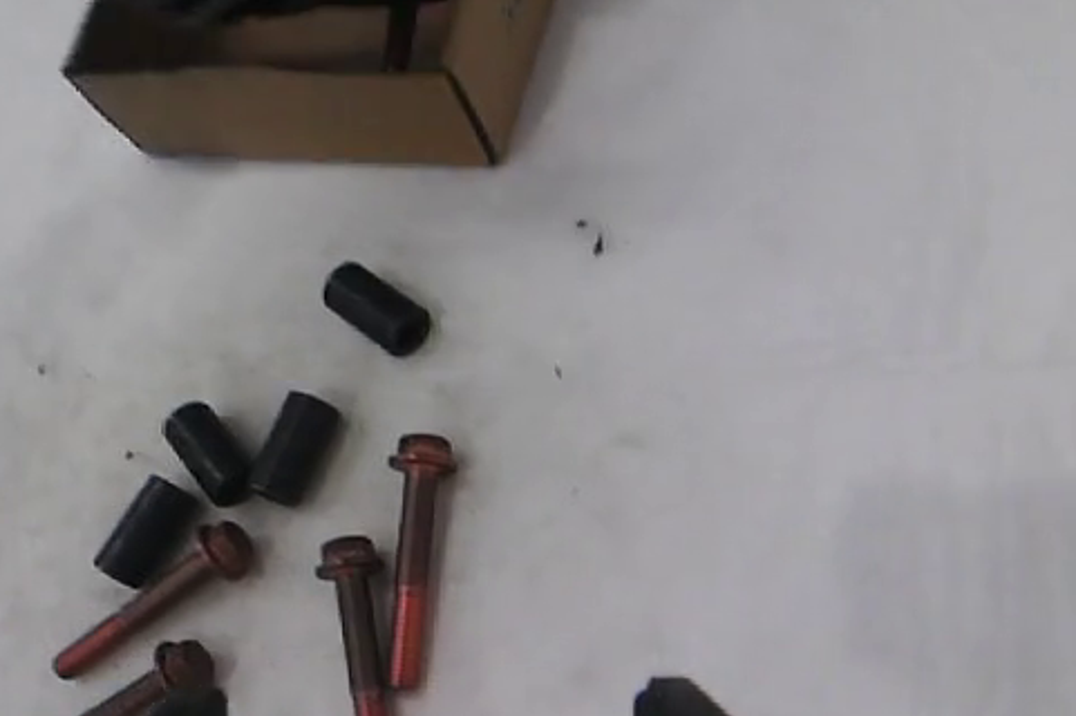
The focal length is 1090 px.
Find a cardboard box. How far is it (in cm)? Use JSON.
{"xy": [260, 86], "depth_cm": 35.6}
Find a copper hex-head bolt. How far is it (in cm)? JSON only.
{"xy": [350, 560], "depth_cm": 32.0}
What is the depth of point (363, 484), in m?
0.339
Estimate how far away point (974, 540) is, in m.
0.273
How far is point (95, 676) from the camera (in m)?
0.349
